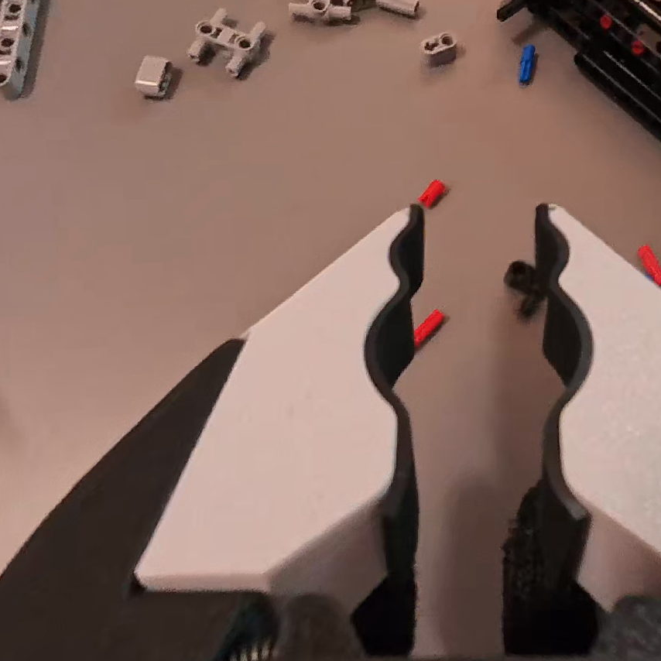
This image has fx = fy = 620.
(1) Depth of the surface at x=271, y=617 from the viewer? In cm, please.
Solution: The surface at x=271, y=617 sits about 6.9 cm away.
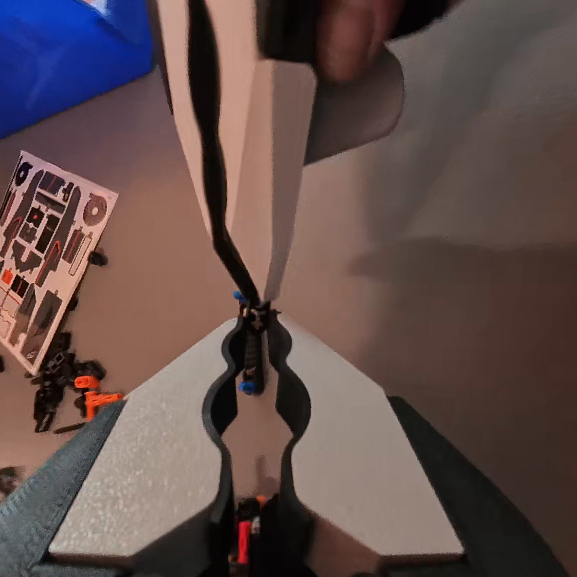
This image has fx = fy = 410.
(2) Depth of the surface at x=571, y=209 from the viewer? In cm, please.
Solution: The surface at x=571, y=209 sits about 17.3 cm away.
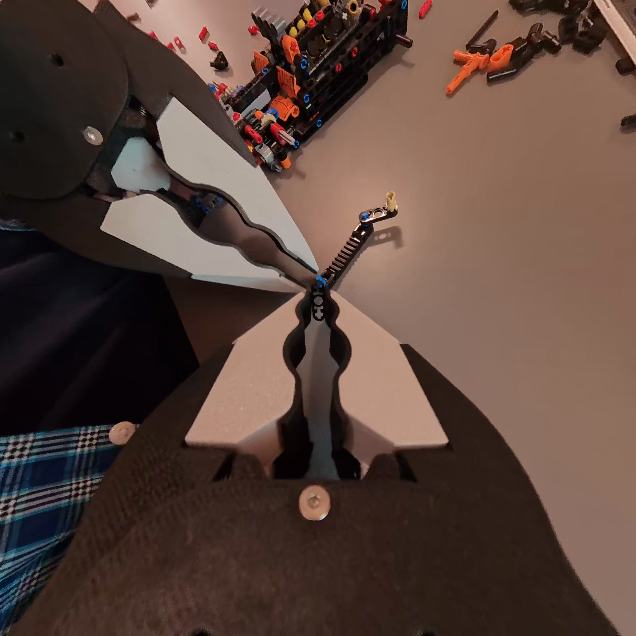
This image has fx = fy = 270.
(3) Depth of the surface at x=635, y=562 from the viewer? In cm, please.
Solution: The surface at x=635, y=562 sits about 10.1 cm away.
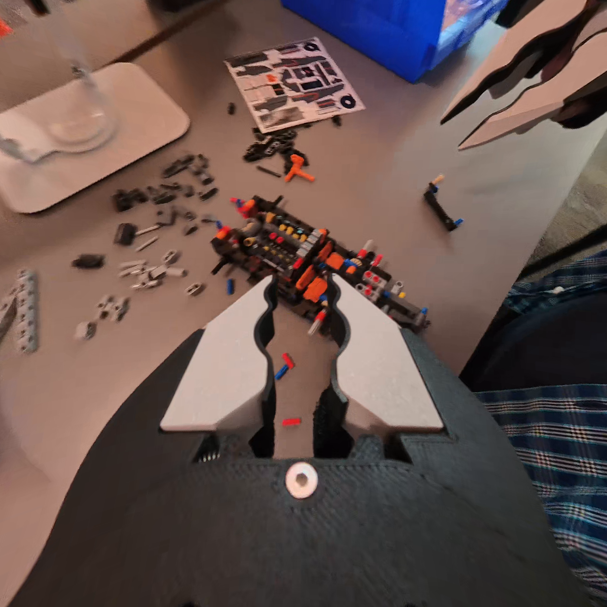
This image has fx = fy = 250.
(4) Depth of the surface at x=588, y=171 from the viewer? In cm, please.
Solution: The surface at x=588, y=171 sits about 130.0 cm away.
